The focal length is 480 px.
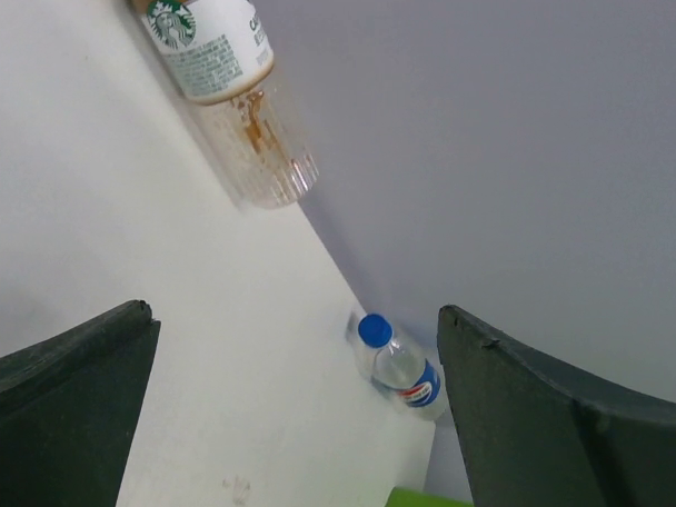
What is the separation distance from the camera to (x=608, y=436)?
0.211ft

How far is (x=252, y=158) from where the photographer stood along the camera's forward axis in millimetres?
269

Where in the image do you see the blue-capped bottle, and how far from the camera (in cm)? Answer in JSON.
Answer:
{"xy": [400, 368], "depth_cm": 50.2}

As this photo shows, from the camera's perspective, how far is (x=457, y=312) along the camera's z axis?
0.441 ft

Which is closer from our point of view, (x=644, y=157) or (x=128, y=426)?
(x=128, y=426)

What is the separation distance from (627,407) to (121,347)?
0.108 metres

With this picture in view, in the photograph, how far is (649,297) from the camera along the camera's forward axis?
372 millimetres

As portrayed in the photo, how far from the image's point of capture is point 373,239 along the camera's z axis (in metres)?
0.411

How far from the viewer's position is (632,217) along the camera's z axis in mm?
310

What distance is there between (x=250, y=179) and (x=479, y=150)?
0.140m

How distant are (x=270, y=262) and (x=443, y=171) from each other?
13.5cm

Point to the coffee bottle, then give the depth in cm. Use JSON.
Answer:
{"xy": [219, 51], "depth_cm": 22.5}

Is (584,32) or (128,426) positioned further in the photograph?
(584,32)

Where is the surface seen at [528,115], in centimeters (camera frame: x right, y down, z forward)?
(10.3, -7.5, 26.8)

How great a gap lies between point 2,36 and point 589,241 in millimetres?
351

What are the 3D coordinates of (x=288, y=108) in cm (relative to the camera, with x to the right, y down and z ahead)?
(-2.8, -8.1, 26.9)

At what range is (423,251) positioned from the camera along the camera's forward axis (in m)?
0.405

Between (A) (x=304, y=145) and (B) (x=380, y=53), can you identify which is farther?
(A) (x=304, y=145)

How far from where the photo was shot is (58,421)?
0.292ft
